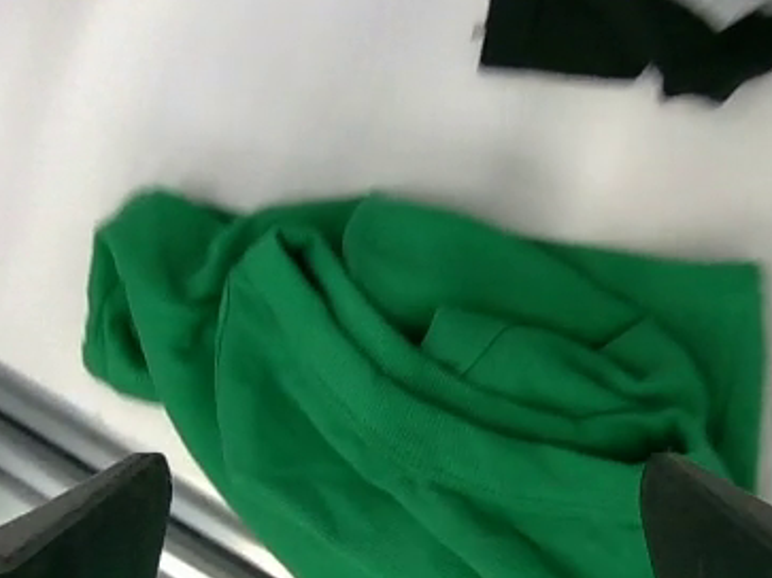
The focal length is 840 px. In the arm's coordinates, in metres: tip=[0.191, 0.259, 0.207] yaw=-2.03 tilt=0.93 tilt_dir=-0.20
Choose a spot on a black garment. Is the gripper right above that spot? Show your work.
Black garment: at (558, 20)
Where the gripper would land: (548, 431)
Error right in the image ≈ -0.001 m
Error up in the image ≈ 0.160 m
Image right, in the arm's axes = (cos(yaw), sin(yaw)) = (cos(-2.03), sin(-2.03)) = (-0.443, -0.896)
Image up, in the arm's axes = (-sin(yaw), cos(yaw)) = (0.896, -0.443)
Move = error right × image right + error up × image up = -0.001 × (-0.443, -0.896) + 0.160 × (0.896, -0.443) = (0.144, -0.070) m
New position = tip + move = (0.191, 0.259) + (0.144, -0.070) = (0.335, 0.189) m
Distance to move = √(0.144² + (-0.070)²) = 0.160 m
Lined up (within 0.02 m)? 0.160 ≥ 0.02, so no
